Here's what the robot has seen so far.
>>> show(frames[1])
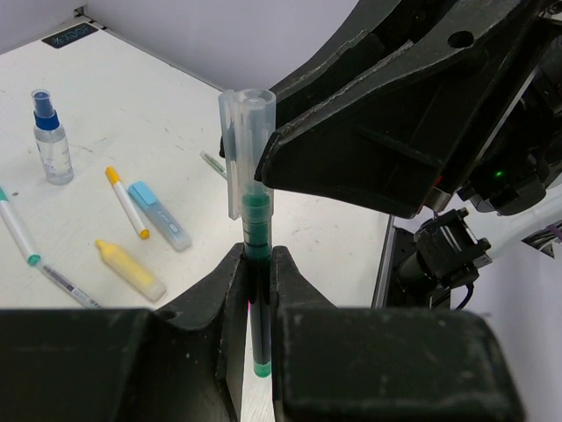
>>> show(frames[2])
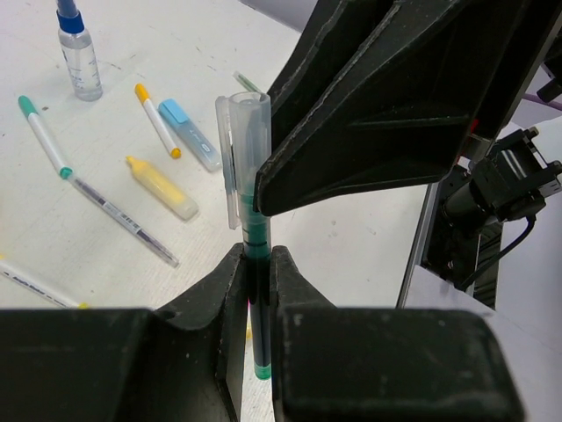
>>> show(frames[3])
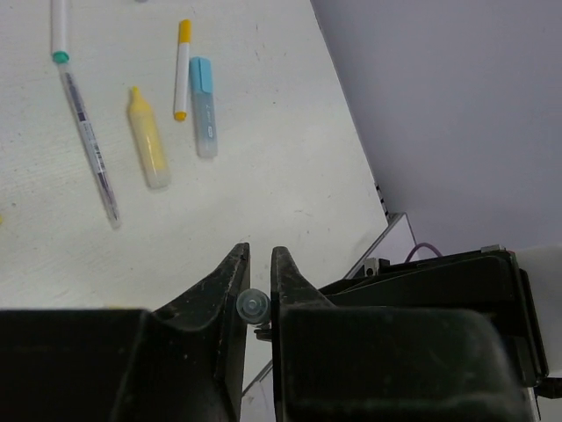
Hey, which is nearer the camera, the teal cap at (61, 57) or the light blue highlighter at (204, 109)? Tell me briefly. The teal cap, it seems.
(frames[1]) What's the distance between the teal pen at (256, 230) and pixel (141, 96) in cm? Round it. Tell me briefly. Just about 57 cm.
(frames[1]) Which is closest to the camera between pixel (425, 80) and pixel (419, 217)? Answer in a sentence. Pixel (425, 80) is closer.
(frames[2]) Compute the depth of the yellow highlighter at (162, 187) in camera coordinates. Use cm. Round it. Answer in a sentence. It's 39 cm away.
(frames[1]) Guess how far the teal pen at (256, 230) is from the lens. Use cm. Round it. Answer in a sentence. The depth is 12 cm.
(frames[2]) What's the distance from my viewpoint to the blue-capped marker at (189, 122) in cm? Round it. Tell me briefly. Roughly 44 cm from the viewpoint.
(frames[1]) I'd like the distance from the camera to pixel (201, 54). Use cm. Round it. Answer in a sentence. It's 70 cm away.
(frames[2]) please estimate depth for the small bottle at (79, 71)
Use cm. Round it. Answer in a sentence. Its depth is about 39 cm.
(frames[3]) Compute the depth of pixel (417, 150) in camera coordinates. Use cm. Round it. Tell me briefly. 66 cm or so.
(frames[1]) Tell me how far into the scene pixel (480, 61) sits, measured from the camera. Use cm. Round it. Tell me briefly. 12 cm.
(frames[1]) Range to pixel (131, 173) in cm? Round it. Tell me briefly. Close to 50 cm.
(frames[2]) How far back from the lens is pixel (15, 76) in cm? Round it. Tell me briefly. Around 42 cm.
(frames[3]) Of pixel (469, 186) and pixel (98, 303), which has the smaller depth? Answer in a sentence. The closer one is pixel (98, 303).
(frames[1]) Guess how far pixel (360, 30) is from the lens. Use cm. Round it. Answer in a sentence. Pixel (360, 30) sits about 13 cm away.
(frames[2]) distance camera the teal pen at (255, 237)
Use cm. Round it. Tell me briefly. About 12 cm.
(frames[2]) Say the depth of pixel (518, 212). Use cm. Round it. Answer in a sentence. That's 38 cm.
